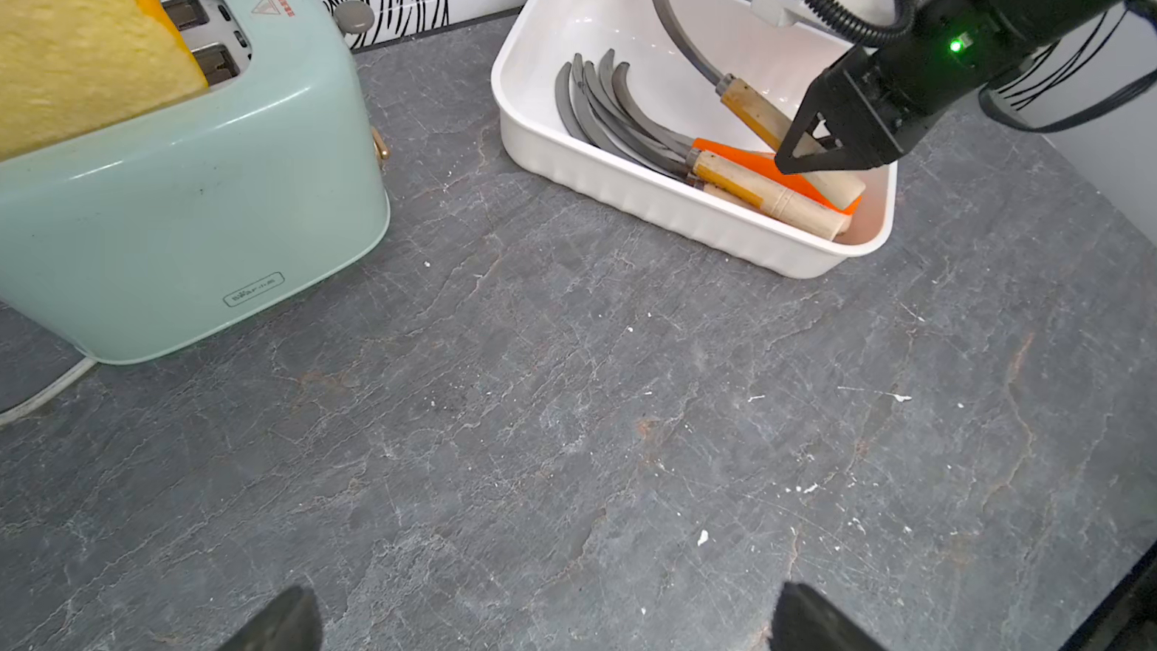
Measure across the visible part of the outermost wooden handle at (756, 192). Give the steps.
True span ≈ 12.8 cm
Edge pixels: (694, 163), (841, 231)
Apparent span = √((841 − 694)² + (231 − 163)²) = 162 px
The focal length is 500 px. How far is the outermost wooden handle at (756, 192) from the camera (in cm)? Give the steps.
Depth = focal length × true span / apparent span = 500 × 12.8 / 162 = 39.5 cm
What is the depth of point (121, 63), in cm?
22.4
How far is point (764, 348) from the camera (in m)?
0.427
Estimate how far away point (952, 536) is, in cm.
38.5
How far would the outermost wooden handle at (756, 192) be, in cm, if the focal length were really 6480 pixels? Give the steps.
Depth = focal length × true span / apparent span = 6480 × 12.8 / 162 = 512.0 cm
